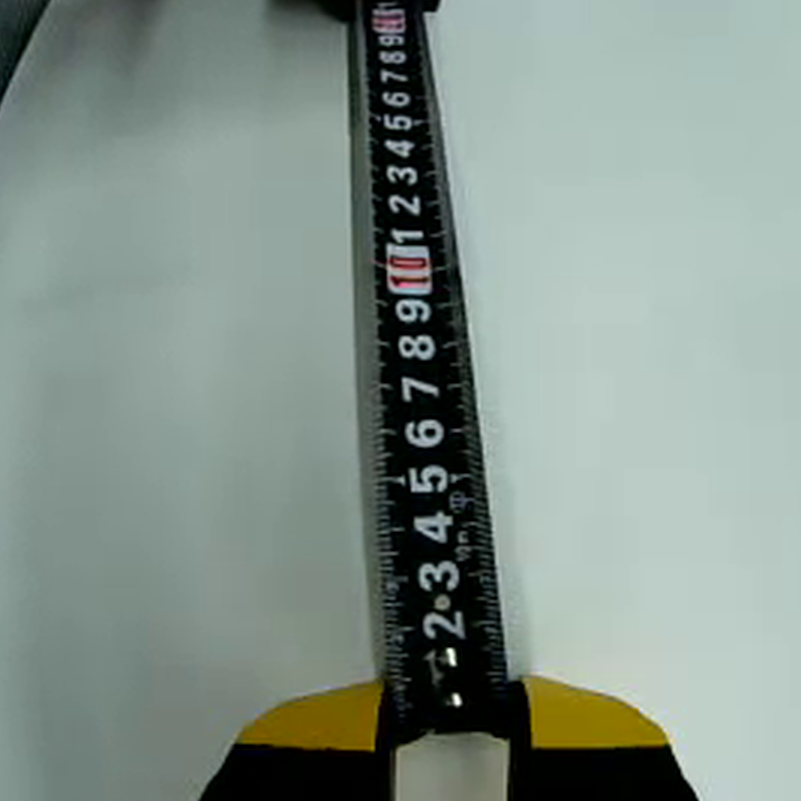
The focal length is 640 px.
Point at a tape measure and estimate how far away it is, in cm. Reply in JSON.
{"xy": [442, 646], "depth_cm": 10.8}
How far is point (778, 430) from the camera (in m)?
0.143
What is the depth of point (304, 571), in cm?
13.5
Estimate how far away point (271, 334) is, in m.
0.156
